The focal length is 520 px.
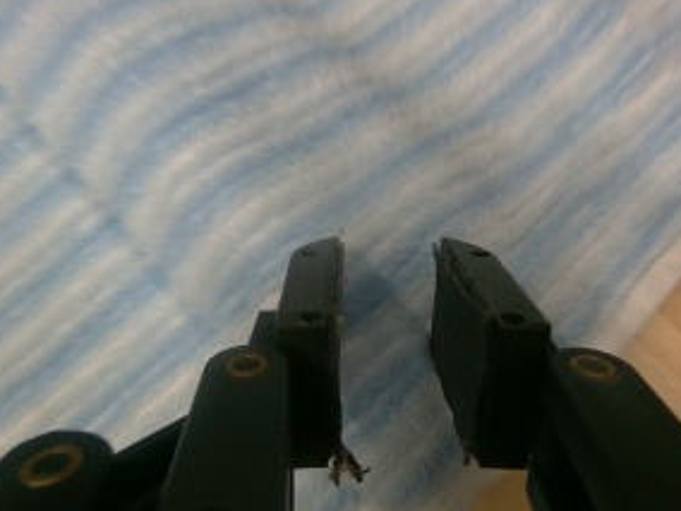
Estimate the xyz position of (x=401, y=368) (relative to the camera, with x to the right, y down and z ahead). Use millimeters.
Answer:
(13, 25, 114)

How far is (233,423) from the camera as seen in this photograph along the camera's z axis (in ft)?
0.20

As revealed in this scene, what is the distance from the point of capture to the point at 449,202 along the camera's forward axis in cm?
14.2

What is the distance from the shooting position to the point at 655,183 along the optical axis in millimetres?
144

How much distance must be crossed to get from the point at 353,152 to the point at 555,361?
0.293ft

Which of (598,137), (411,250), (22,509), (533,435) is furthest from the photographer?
(598,137)

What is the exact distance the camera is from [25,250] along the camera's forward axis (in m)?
0.14

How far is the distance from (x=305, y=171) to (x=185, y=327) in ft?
0.17

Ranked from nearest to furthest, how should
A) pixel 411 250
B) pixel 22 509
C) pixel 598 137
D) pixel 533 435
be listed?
pixel 22 509
pixel 533 435
pixel 411 250
pixel 598 137

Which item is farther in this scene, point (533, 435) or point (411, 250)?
point (411, 250)

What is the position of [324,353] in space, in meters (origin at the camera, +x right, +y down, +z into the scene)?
(-0.002, 0.014, 0.076)

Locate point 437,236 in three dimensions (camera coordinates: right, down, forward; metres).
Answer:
(0.024, -0.005, 0.131)

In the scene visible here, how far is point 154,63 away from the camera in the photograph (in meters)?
0.15

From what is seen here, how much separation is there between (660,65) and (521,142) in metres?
0.05

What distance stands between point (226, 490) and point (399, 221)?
0.292 feet

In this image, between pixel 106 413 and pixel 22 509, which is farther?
pixel 106 413

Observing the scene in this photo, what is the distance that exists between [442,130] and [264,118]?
0.05 m

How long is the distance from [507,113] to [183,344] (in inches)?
4.23

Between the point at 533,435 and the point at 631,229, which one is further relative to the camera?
the point at 631,229

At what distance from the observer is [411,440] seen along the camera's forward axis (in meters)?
0.11

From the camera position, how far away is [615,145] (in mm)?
147

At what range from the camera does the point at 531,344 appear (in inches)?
2.93

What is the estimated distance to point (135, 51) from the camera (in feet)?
0.50
